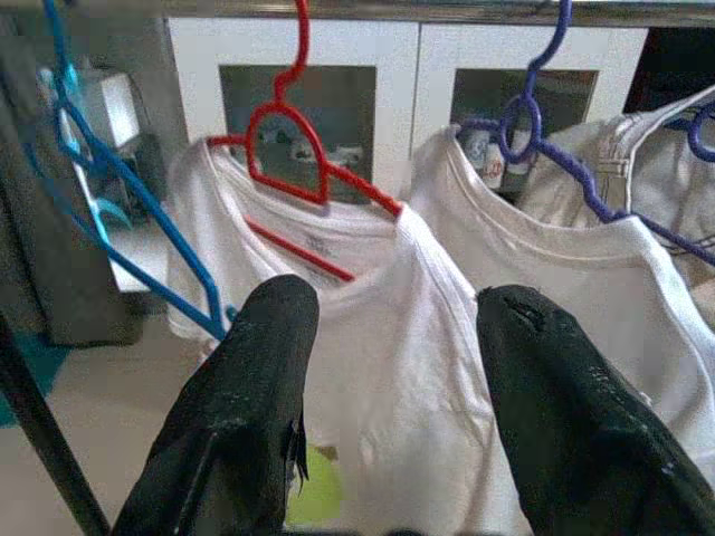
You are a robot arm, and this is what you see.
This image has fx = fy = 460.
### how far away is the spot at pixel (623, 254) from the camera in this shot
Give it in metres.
The camera is 0.26 metres from the spot at pixel (623, 254).

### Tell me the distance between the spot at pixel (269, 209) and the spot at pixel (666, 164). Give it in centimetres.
They're about 31 centimetres apart.

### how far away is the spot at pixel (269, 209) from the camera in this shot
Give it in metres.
About 0.35 metres.

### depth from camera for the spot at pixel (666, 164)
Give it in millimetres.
Maybe 345 millimetres.

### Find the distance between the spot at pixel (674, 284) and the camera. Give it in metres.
Approximately 0.24 metres.

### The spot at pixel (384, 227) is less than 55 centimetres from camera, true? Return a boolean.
true

